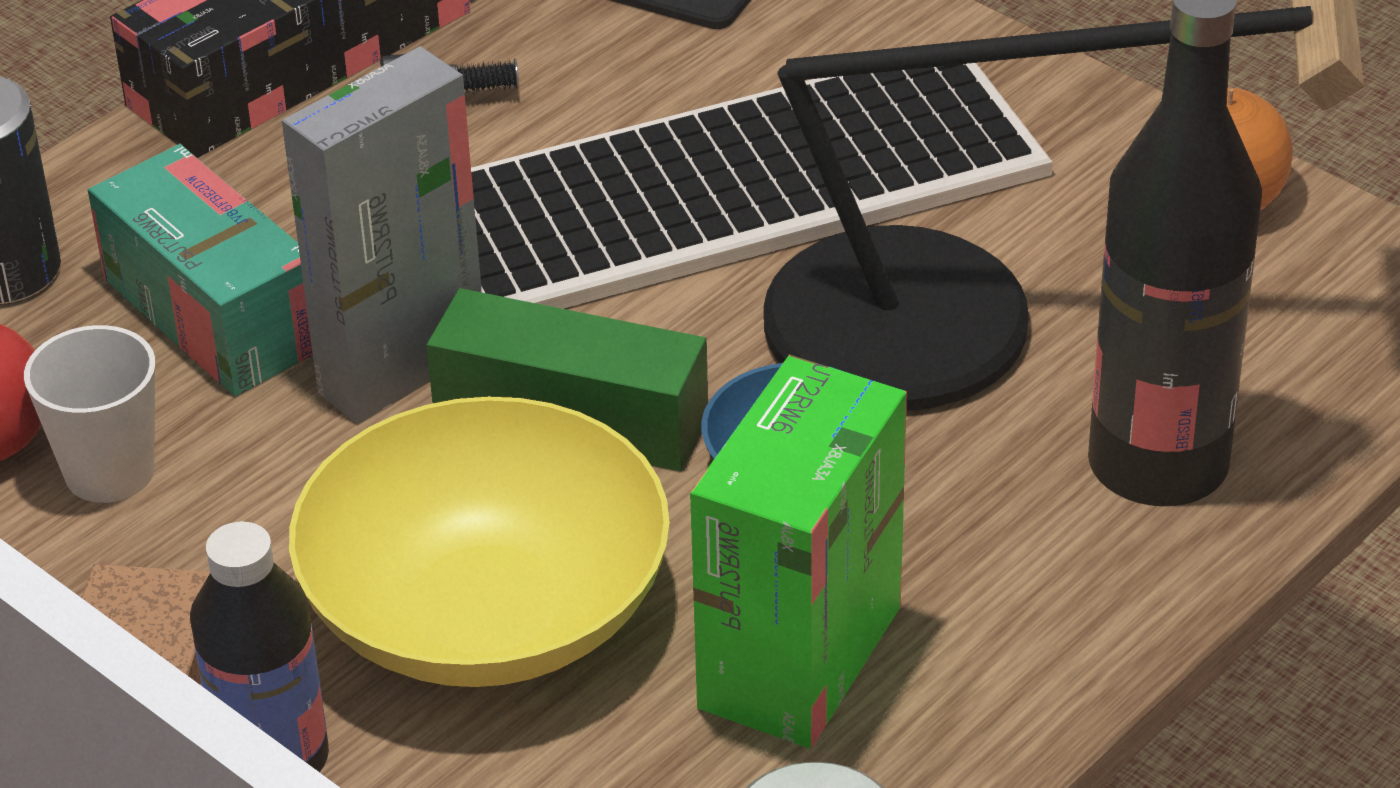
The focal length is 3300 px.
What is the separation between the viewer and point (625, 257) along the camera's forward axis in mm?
1886

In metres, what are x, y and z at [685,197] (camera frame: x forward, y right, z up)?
(1.925, -0.008, 0.115)

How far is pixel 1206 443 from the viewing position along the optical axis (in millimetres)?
1727

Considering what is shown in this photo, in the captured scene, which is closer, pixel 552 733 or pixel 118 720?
pixel 118 720

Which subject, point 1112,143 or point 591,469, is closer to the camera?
point 591,469

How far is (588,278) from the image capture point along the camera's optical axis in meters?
1.878

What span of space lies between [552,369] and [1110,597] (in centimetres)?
31.8

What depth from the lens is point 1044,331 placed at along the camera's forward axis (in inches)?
73.11

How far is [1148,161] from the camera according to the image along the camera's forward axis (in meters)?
1.625

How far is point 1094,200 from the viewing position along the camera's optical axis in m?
1.942

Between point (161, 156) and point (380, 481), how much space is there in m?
0.272

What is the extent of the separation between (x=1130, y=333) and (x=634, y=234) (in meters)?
0.343

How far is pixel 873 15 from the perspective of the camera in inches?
82.01

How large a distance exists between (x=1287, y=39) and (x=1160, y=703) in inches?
60.18

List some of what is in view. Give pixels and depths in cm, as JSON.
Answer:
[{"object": "box", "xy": [798, 549], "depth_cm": 154.0}]

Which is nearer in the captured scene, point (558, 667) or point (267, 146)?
point (558, 667)

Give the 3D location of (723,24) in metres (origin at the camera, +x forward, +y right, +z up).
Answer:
(2.072, 0.015, 0.232)

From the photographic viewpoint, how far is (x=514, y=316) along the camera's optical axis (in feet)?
5.873
